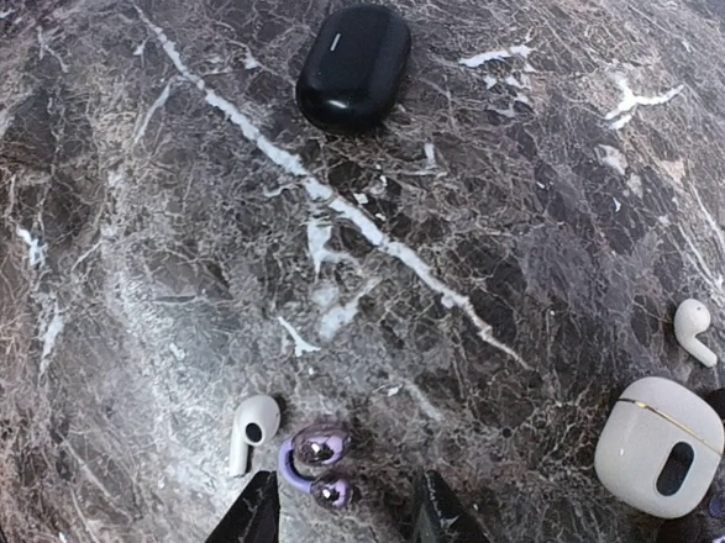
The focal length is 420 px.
**Question:** depth of the white earbud seen at [253, 430]
[1] 12 centimetres
[2] 5 centimetres
[3] 4 centimetres
[4] 8 centimetres
**Answer:** [1] 12 centimetres

**Question:** From this vantage point, how far off is the shut black case seen at [355, 68]?
[1] 14 centimetres
[2] 3 centimetres
[3] 1 centimetre
[4] 7 centimetres
**Answer:** [1] 14 centimetres

**Question:** depth of the surface at [4, 476]
[1] 13 centimetres
[2] 7 centimetres
[3] 3 centimetres
**Answer:** [1] 13 centimetres

**Question:** Give the 3D distance separating the purple earbud seen at [314, 463] and the surface at [500, 401].
[1] 7 centimetres
[2] 10 centimetres
[3] 4 centimetres
**Answer:** [1] 7 centimetres

**Question:** please estimate depth for the purple earbud seen at [314, 463]
[1] 12 centimetres
[2] 6 centimetres
**Answer:** [1] 12 centimetres

